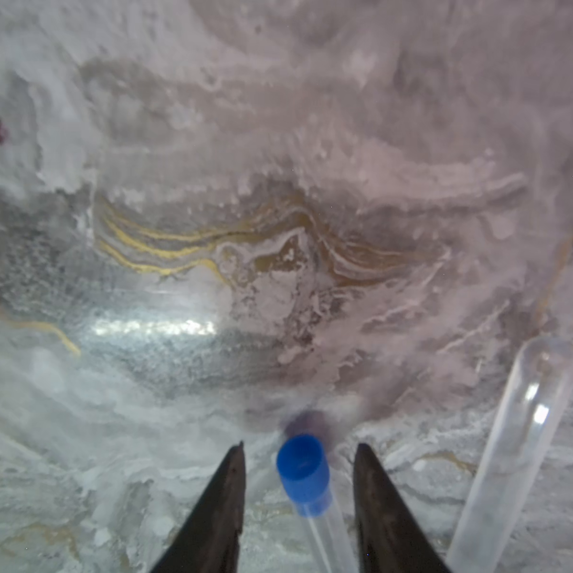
what depth is the test tube near (541, 378) at
Report lengths in cm.
The test tube near (541, 378) has a depth from the camera of 9.7 cm.

I'm about to grab the blue cap. How wide is it in cm?
The real-world width of the blue cap is close to 1.4 cm.

